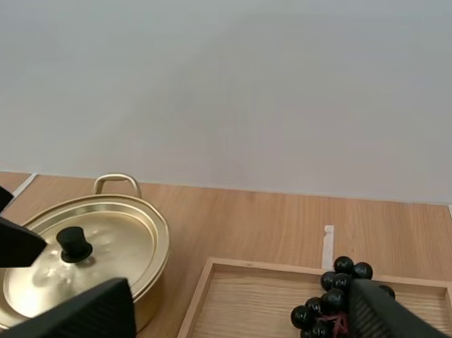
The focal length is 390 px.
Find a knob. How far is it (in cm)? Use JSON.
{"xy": [71, 238], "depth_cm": 34.4}
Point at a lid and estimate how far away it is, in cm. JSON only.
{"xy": [102, 237], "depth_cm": 37.9}
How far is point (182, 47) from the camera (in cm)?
43.0
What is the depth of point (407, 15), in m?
0.380
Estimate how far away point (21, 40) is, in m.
0.448
